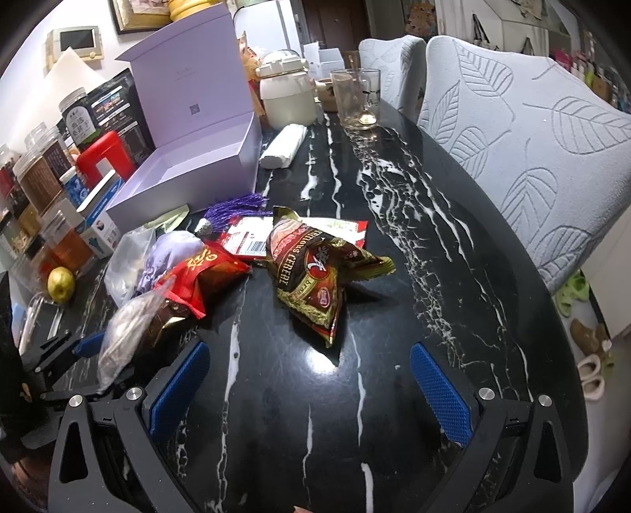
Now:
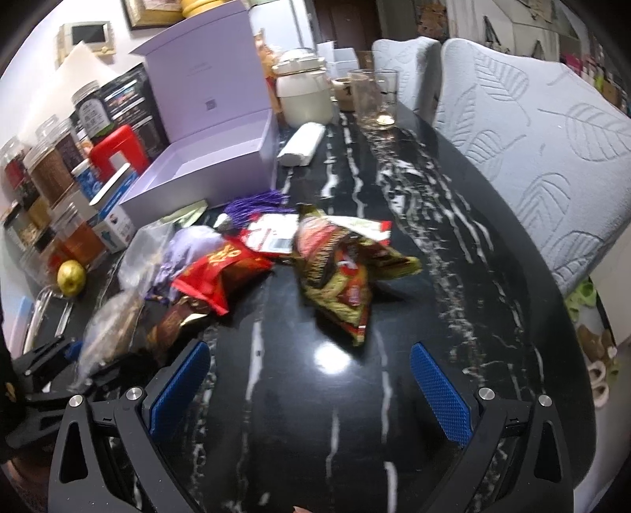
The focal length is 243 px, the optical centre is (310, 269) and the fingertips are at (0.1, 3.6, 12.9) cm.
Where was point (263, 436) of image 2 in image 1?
[240, 437]
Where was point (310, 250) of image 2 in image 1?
[281, 253]
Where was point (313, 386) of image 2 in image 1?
[288, 387]
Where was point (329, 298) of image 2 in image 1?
[299, 300]
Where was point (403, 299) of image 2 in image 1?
[379, 299]
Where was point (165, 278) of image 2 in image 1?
[147, 283]
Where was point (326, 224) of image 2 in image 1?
[298, 226]
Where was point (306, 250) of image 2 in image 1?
[277, 253]
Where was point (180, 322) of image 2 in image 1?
[162, 325]
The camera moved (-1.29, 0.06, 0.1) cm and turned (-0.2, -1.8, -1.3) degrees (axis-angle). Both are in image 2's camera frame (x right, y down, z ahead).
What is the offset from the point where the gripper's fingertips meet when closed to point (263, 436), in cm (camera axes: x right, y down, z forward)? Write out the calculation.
Same point in image 1: (240, 437)
Lens distortion: too large to triangulate
Depth by eye: about 12.3 cm
Right of the camera: about -2.9 cm
Down from the camera: about 10.3 cm
From the fingertips = (right, down, depth) - fingertips = (-2.9, 10.3, 12.3) - (0.1, 3.6, 12.9) = (-3.0, 6.7, -0.6) cm
Would the fingertips close on that exact spot? no
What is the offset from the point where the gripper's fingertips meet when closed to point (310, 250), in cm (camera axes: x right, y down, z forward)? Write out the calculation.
Same point in image 1: (281, 253)
Lens distortion: small
Corrected for the turn = (281, 253) rotated by (0.2, 1.8, 1.3) degrees = (289, 252)
Disparity in x = 289 - 310 = -21 px
Pixels from centre = 289 - 310 = -21 px
Depth = (focal length * move right - pixels from centre * move ahead) / disparity = (243 * (-1.29) - (-21) * 0.1) / (-21) = (-313.47 - (-2.1)) / (-21) = -311.37 / (-21) = 14.8 cm
Right of the camera = (x - centre x) * depth / focal length = (310 - 310) * 14.8 / 243 = 0.0 cm
Down from the camera = (y - centre y) * depth / focal length = (250 - 269) * 14.8 / 243 = -1.2 cm
From the fingertips = (right, down, depth) - fingertips = (0.0, -1.2, 14.8) - (0.1, 3.6, 12.9) = (-0.1, -4.8, 1.9) cm
Would the fingertips close on that exact spot? no
